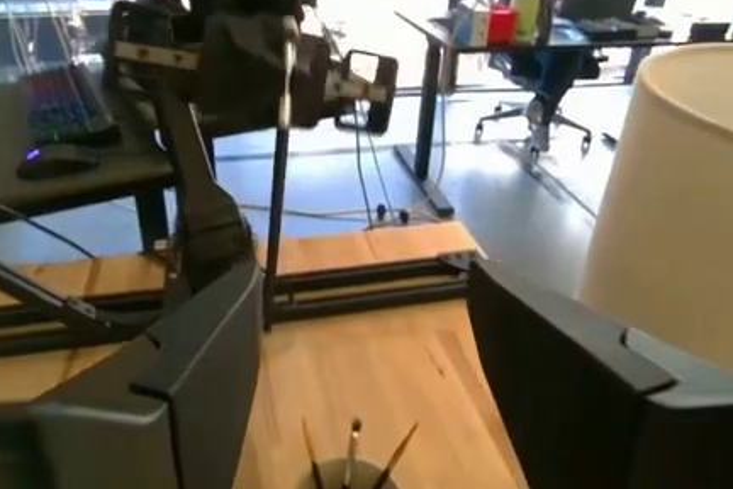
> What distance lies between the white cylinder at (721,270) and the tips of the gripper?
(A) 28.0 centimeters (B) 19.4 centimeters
(B) 19.4 centimeters
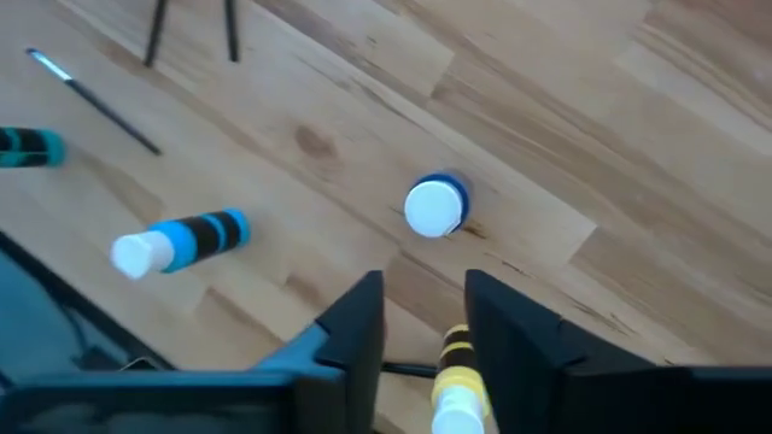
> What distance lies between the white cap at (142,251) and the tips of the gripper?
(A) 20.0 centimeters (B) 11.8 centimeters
(A) 20.0 centimeters
